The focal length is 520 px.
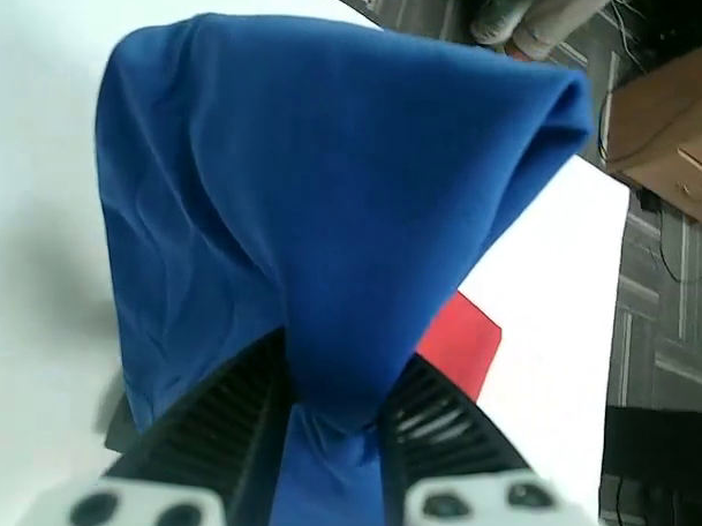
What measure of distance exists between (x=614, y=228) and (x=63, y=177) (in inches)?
19.07

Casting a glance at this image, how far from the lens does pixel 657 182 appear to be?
158.1 centimetres

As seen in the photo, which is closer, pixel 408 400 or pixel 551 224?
pixel 408 400

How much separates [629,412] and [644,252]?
582 mm

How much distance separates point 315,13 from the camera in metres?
0.40

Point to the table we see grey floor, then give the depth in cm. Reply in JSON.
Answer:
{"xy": [659, 287], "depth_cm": 167.6}

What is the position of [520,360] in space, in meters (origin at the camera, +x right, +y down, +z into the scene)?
(0.143, 0.082, 0.436)

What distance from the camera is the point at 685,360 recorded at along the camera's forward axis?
167.9cm

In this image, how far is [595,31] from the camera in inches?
67.70

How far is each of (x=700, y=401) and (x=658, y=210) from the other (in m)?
0.64

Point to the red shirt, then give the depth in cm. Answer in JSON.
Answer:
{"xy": [460, 338], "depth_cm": 32.3}

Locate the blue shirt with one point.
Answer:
(324, 183)

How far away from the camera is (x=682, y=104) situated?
1.45m

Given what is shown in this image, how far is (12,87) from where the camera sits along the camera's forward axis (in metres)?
0.30

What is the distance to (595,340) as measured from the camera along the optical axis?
0.48 m

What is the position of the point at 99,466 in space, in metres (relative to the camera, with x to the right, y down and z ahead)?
(-0.137, 0.111, 0.287)

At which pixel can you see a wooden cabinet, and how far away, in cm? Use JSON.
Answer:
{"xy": [670, 115], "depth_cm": 147.0}

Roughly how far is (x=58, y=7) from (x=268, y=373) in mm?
317

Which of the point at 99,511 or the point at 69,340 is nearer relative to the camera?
the point at 99,511

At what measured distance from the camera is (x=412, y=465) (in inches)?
3.38

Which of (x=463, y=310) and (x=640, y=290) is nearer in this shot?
(x=463, y=310)
